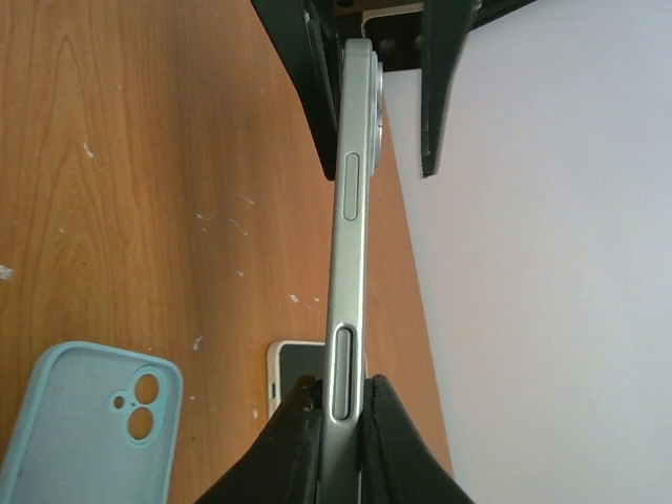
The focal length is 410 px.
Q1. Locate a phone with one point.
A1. [352, 210]

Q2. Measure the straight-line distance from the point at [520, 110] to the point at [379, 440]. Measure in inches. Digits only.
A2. 28.3

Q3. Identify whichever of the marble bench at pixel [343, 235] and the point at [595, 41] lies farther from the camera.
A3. can't see any marble bench

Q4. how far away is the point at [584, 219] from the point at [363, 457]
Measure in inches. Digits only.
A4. 25.4

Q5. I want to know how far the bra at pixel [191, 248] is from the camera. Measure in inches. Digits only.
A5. can't see any bra

